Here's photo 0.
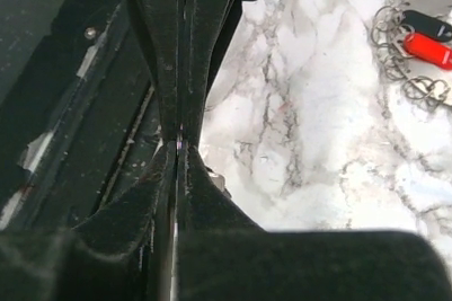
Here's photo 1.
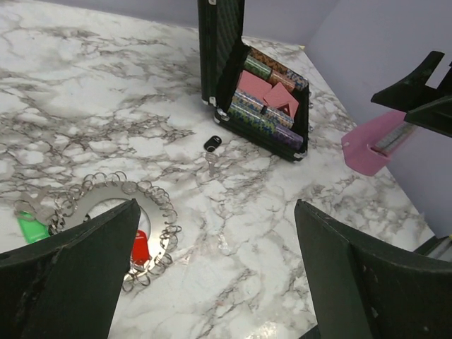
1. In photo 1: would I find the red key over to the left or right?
left
